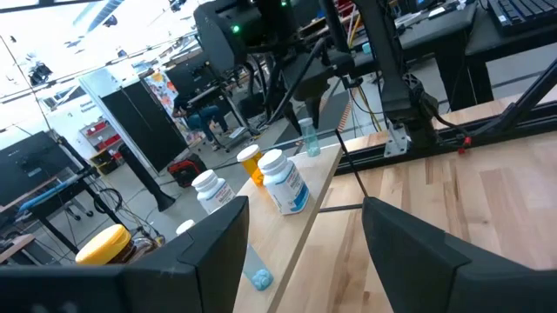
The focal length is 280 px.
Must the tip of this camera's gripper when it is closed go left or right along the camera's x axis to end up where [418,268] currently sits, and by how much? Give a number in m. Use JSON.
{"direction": "right", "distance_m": 0.024}

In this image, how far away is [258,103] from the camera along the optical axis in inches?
15.47

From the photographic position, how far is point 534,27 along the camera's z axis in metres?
0.712

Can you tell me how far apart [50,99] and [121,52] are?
130.1 centimetres

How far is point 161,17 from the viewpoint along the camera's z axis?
15.922 feet

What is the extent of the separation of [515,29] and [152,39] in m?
5.322

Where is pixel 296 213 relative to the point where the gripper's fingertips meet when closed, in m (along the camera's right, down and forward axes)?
(0.011, 0.056, 0.279)

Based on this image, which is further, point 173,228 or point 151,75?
point 151,75

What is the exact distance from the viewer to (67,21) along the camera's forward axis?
4294 millimetres

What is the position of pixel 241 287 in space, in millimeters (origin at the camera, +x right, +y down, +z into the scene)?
(-45, 146, 319)

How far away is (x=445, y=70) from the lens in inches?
34.95

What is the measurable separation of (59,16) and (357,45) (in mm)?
5110

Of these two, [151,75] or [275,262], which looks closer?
[275,262]

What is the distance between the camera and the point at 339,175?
0.708m

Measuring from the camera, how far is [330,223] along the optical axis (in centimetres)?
57.0

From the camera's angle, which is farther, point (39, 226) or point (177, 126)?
point (177, 126)

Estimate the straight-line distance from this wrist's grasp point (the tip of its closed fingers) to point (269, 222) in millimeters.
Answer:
305

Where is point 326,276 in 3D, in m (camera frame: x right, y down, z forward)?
(0.075, 0.194, 0.464)

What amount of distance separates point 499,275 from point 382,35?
0.536 meters

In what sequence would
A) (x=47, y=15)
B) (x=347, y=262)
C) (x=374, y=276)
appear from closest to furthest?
(x=374, y=276) → (x=347, y=262) → (x=47, y=15)

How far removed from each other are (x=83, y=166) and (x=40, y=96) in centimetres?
210.1

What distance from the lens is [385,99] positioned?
562mm

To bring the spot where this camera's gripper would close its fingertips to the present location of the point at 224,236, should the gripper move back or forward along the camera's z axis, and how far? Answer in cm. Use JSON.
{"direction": "back", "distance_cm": 3.5}

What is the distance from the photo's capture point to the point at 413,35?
0.927 m

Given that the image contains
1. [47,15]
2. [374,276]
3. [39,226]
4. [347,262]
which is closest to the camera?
[374,276]

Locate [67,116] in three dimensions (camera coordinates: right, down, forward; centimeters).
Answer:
(-331.9, -67.0, 433.5)

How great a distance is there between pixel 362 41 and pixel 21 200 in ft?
10.776
